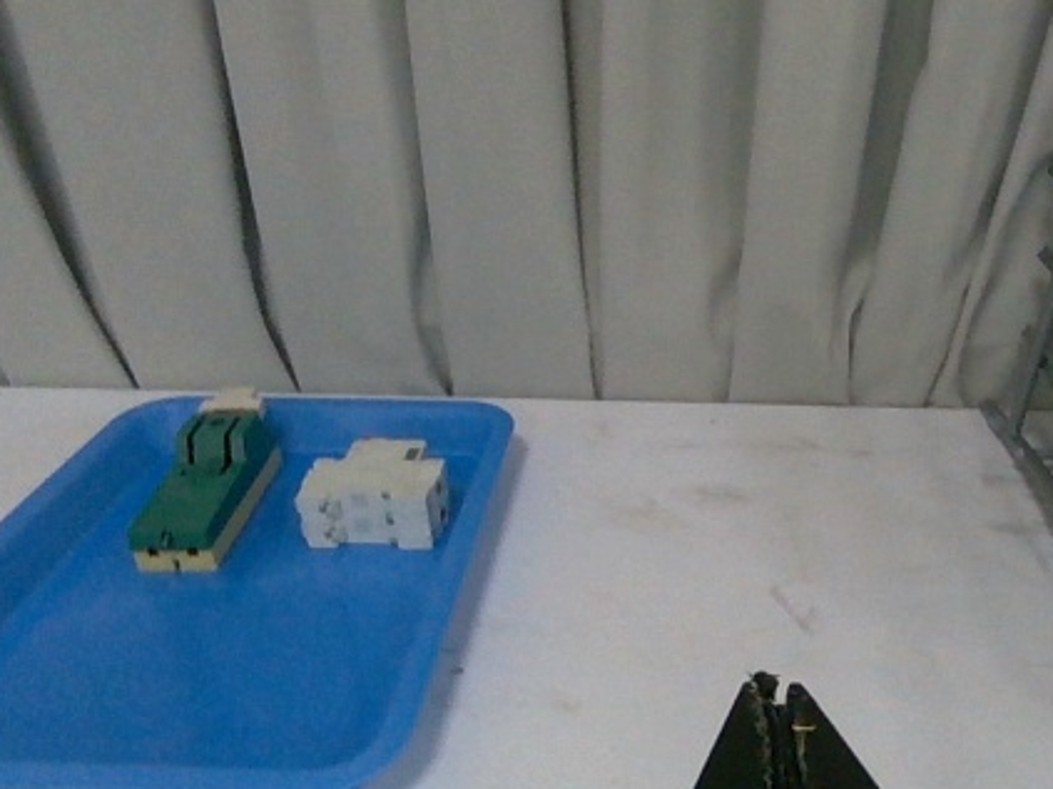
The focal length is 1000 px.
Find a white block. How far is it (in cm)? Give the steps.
Position in the image: (377, 499)
Endpoints: (297, 494), (446, 494)
Span in the image = 446 − 297 = 149 px
Real span ≈ 8.1 cm
Distance = focal length × real span / span in the image = 1000 × 8.1 / 149 = 54.4 cm
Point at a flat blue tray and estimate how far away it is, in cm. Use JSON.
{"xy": [48, 710], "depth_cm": 45.7}
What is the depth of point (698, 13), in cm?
54.7
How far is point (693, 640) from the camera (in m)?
0.504
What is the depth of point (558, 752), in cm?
44.1
